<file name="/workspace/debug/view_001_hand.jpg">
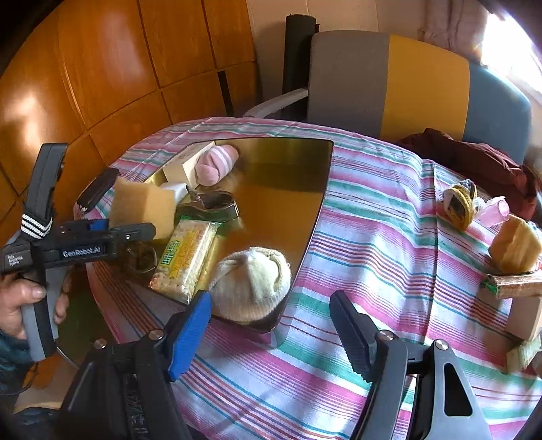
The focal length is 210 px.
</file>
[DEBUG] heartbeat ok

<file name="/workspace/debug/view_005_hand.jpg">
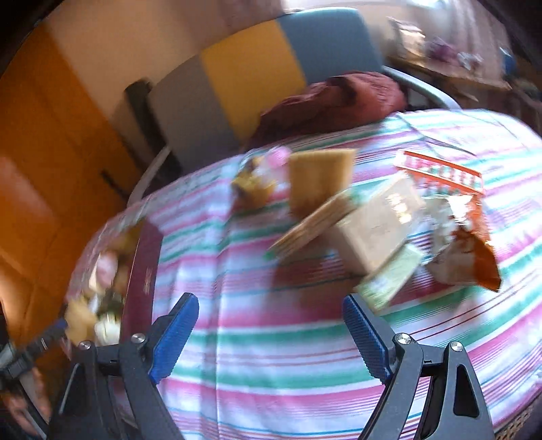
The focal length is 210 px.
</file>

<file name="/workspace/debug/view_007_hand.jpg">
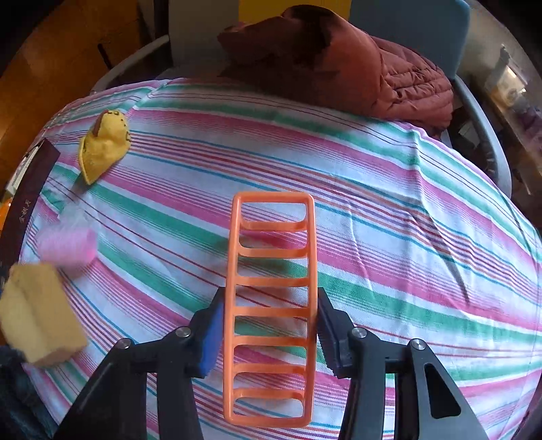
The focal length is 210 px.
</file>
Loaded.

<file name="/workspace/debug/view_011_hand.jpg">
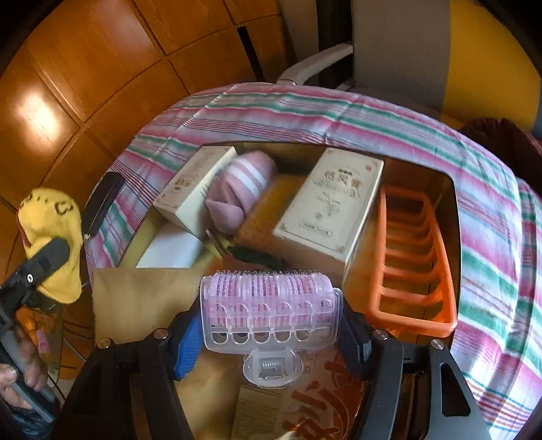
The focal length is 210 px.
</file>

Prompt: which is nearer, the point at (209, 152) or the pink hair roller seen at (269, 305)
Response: the pink hair roller seen at (269, 305)

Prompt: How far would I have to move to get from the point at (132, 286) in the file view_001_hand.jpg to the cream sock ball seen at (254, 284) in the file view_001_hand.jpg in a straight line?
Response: 19.9 cm

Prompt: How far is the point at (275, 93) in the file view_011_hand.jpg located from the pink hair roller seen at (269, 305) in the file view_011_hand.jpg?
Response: 43.4 cm

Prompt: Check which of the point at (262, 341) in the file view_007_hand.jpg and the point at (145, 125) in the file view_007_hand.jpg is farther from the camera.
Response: the point at (145, 125) in the file view_007_hand.jpg

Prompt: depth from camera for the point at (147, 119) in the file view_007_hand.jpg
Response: 21.5 cm

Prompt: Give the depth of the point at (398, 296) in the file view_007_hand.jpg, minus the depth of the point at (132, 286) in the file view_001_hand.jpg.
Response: -8.8 cm

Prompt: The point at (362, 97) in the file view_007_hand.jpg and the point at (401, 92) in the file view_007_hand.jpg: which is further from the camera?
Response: the point at (401, 92) in the file view_007_hand.jpg

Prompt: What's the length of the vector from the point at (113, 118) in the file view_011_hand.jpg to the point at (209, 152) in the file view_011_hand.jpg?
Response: 61.3 cm

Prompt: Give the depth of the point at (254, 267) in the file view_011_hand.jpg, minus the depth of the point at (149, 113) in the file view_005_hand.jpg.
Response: -75.2 cm

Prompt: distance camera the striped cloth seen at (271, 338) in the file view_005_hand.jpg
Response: 19.4 cm

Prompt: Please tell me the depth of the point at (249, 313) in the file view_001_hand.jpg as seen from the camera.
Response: 12.3 cm

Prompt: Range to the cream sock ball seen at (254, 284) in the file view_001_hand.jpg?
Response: 12.0 cm

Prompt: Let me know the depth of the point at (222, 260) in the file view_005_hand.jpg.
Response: 28.1 cm

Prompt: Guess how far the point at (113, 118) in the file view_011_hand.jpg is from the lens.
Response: 48.1 cm

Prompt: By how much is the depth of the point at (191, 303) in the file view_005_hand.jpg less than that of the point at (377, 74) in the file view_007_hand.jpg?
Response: 3.1 cm

